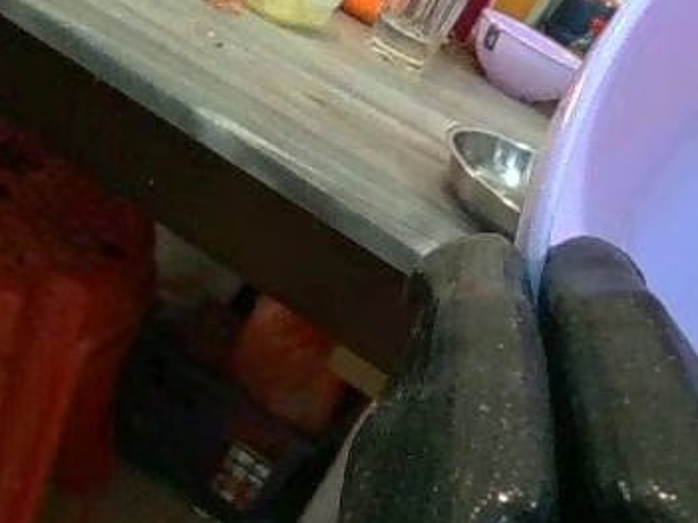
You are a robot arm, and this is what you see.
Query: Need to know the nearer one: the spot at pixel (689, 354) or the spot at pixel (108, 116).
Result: spot at pixel (689, 354)
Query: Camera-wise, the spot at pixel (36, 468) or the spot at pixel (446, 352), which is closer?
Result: spot at pixel (446, 352)
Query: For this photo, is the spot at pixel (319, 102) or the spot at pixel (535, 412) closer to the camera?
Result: spot at pixel (535, 412)
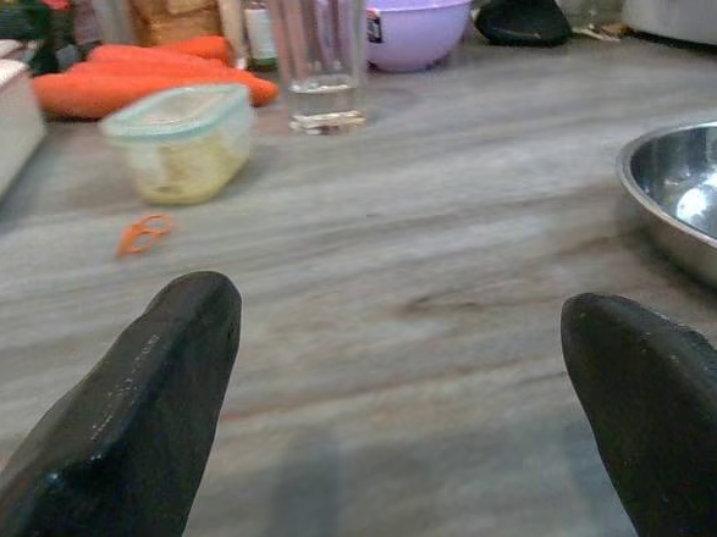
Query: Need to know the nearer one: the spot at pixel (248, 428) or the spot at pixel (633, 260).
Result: spot at pixel (248, 428)
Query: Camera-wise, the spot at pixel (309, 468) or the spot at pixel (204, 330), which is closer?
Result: spot at pixel (204, 330)
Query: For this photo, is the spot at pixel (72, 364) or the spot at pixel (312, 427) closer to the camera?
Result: spot at pixel (312, 427)
